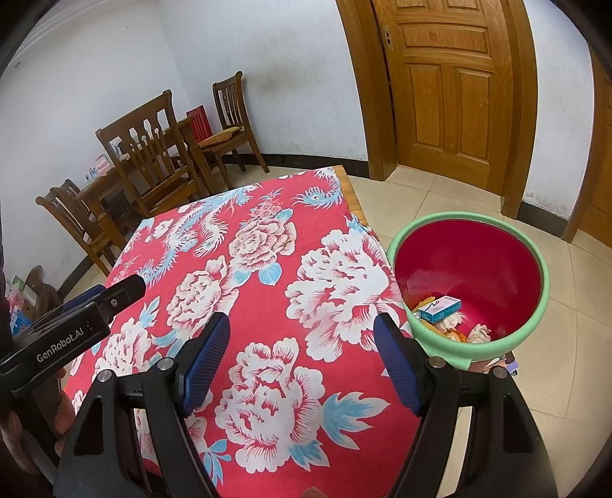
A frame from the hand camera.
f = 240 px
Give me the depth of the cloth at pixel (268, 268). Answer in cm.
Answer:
Approximately 30.7 cm.
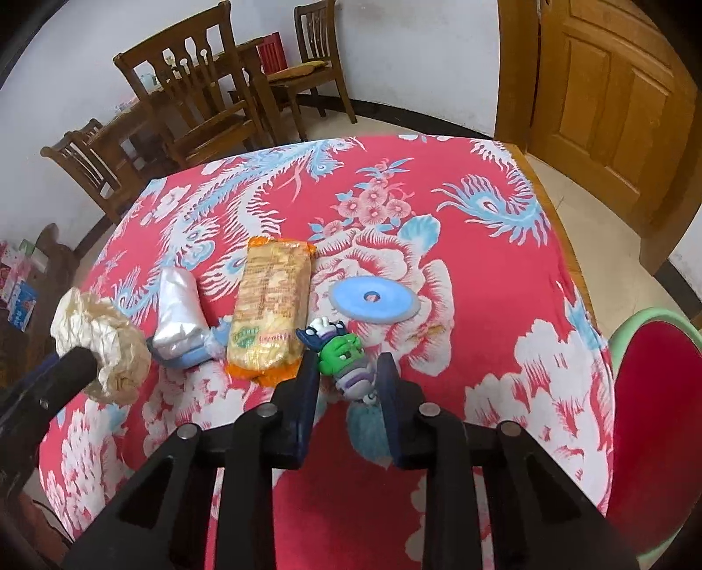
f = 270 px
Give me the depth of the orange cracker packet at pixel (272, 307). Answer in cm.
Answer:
Approximately 14.1 cm.
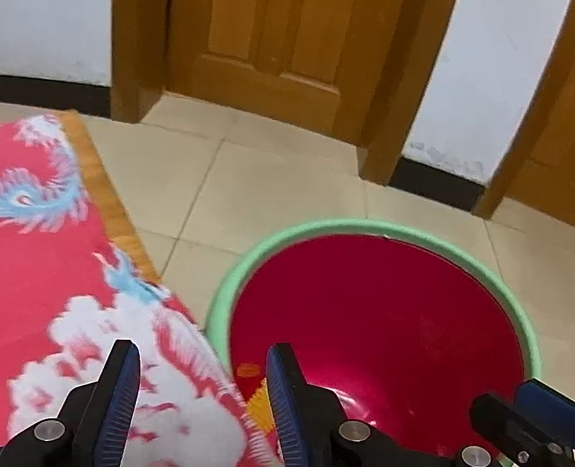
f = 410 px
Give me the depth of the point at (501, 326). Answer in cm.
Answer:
Approximately 30.1 cm.
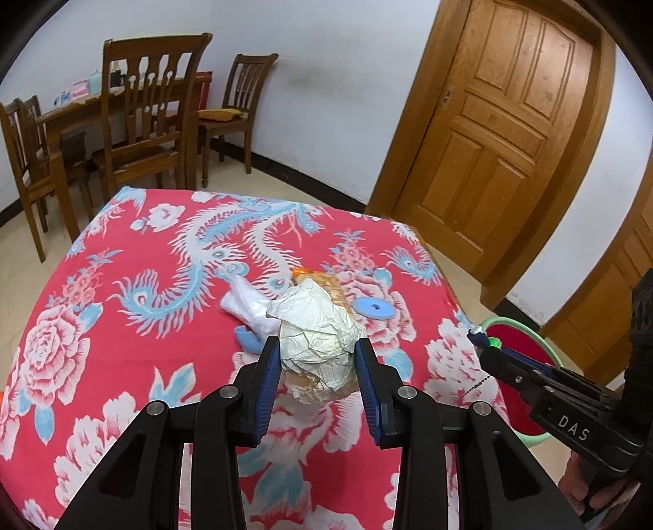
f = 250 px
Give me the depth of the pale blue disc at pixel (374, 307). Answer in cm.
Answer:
Approximately 28.0 cm.
